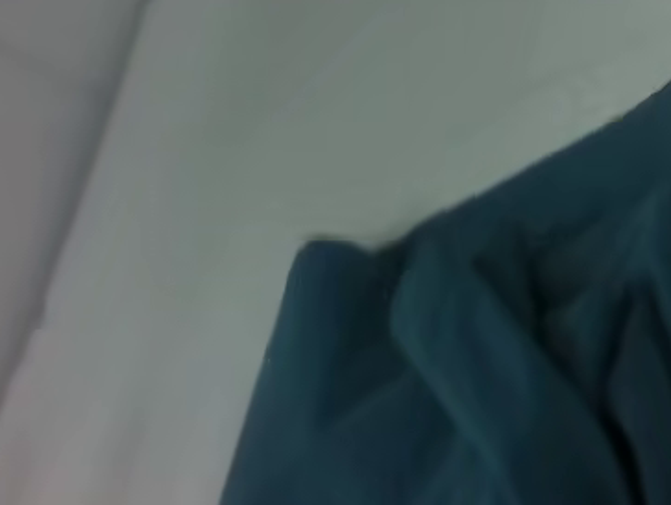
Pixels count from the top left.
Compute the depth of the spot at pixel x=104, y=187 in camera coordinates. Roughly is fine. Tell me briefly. Approximately 978 mm.
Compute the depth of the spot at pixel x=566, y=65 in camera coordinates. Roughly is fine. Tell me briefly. Approximately 474 mm.
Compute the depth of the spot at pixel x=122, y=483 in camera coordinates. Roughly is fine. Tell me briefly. Approximately 668 mm.
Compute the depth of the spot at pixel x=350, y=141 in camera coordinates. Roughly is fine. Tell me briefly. Approximately 617 mm.
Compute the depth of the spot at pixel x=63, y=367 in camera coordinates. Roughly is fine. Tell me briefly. Approximately 855 mm.
